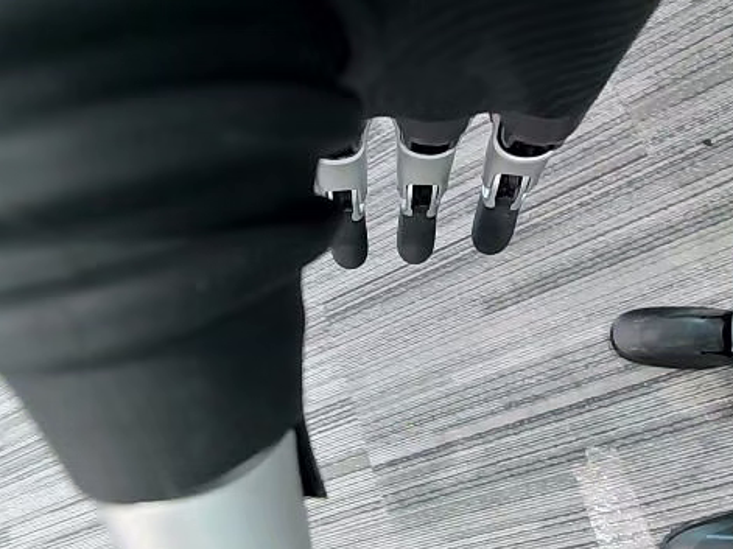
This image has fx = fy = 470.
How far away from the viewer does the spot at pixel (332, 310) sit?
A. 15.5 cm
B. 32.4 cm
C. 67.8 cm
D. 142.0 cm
C.
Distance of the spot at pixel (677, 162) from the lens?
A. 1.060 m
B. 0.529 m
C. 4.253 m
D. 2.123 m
B.
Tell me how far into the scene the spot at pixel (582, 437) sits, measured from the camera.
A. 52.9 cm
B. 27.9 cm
A.
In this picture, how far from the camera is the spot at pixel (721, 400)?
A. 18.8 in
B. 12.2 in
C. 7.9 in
A.
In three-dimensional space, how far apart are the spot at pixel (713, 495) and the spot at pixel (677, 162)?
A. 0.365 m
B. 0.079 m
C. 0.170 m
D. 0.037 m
A.
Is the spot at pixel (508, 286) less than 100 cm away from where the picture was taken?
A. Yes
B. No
A.
